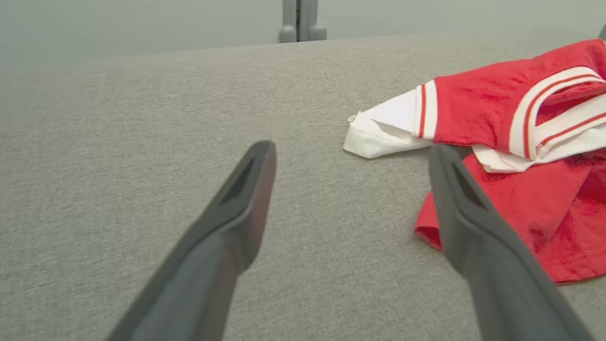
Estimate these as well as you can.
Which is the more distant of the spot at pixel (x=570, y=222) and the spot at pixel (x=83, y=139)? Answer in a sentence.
I'd go with the spot at pixel (x=83, y=139).

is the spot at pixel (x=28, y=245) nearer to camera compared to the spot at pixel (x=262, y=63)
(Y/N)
Y

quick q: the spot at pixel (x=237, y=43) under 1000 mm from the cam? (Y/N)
Y

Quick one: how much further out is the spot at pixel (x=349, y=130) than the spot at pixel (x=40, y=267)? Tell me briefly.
70 mm more distance.

